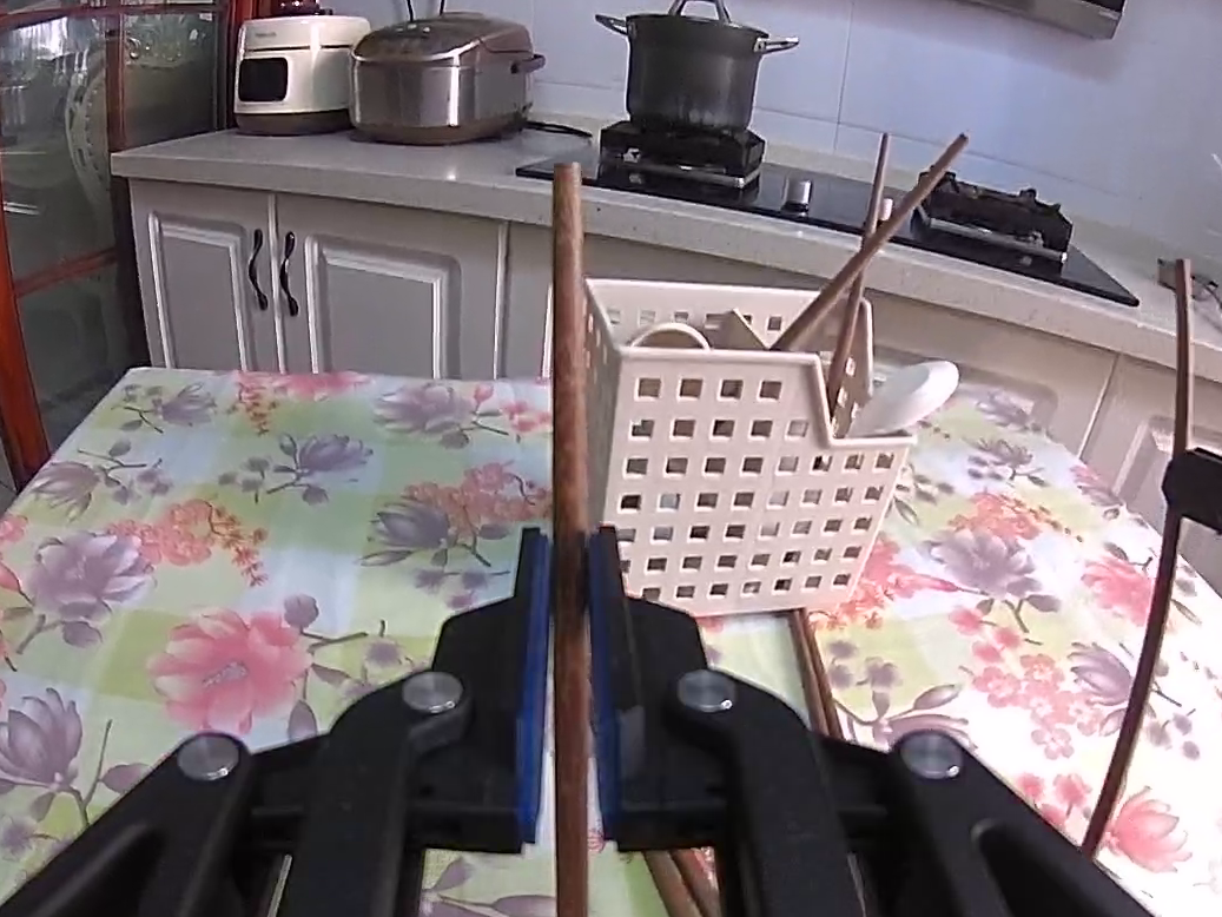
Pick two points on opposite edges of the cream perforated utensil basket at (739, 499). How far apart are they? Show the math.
Real size ≈ 16.1 cm
Edges: (750, 288), (750, 611)
Size in the image = 611 - 288 = 323 px
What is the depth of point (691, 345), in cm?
28.2
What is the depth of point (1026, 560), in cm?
39.7
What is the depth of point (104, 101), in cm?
116.8
